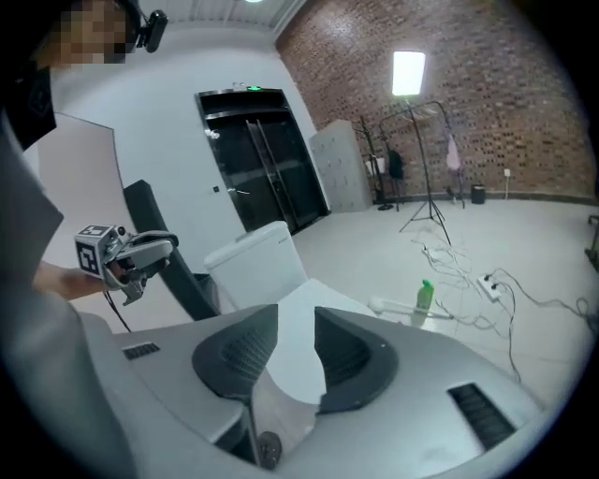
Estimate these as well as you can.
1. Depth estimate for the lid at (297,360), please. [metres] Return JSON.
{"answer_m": 0.33}
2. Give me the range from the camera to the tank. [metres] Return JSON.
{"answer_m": 0.53}
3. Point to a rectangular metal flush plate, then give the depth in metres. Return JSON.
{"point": null, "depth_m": null}
